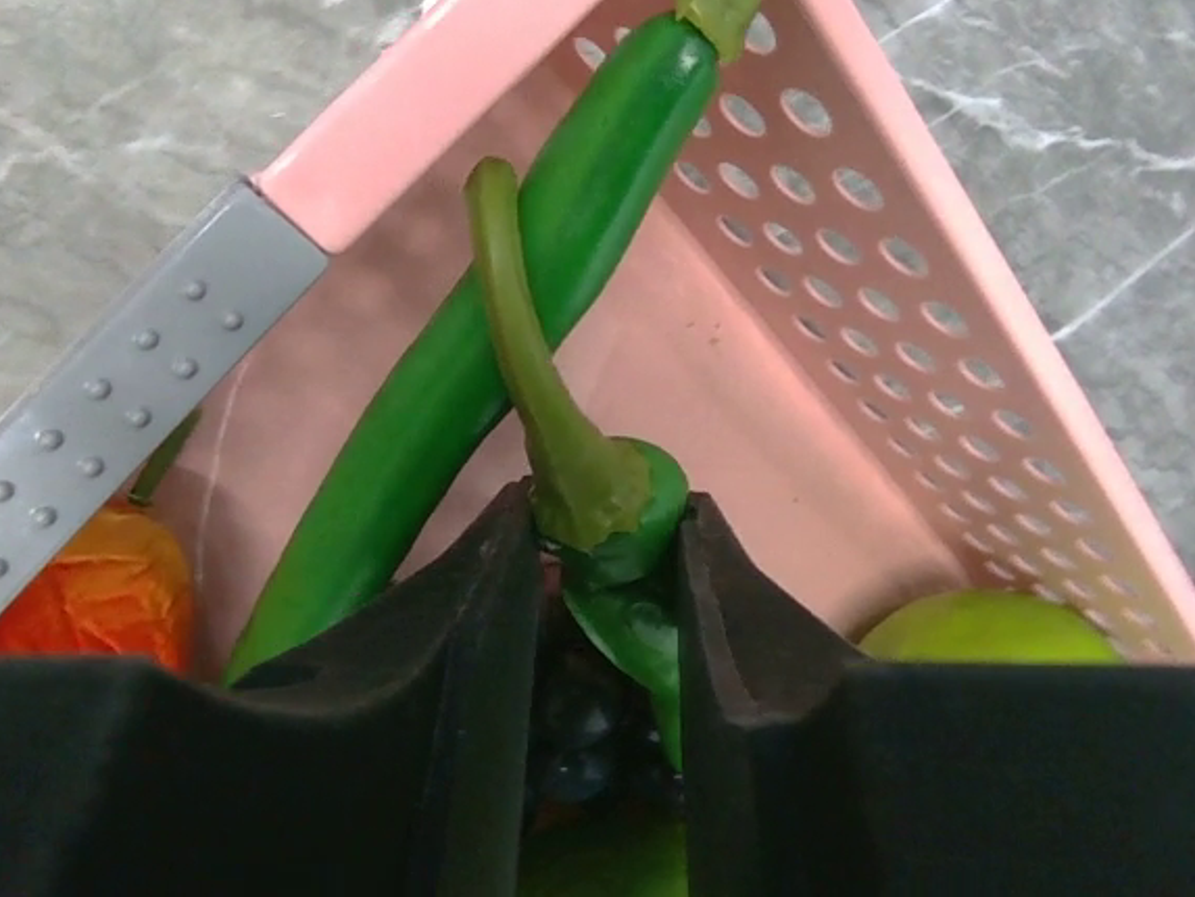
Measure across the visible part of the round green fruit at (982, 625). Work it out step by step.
Physical size: about 5.3 cm
Edges: (877, 624), (1098, 628)
Apparent size = sqrt((1098 - 877)^2 + (628 - 624)^2) = 221 px
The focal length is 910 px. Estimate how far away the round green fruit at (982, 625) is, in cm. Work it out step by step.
Depth = focal length * physical size / apparent size = 910 * 5.3 / 221 = 21.8 cm
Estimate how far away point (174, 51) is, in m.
0.151
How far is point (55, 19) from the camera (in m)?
0.143
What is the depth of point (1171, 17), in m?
0.256
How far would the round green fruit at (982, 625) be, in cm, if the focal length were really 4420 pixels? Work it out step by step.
Depth = focal length * physical size / apparent size = 4420 * 5.3 / 221 = 106.0 cm
